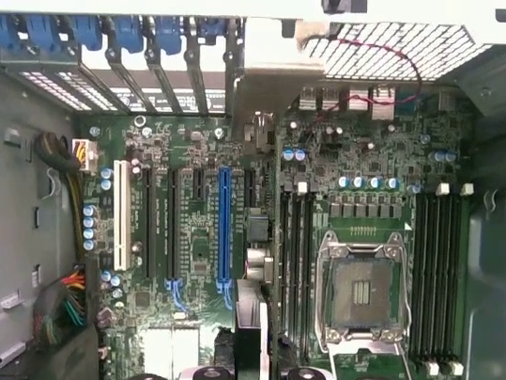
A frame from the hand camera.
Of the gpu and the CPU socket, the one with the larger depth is the CPU socket.
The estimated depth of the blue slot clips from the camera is 17.7 cm.
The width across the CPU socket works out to 7.9 cm.
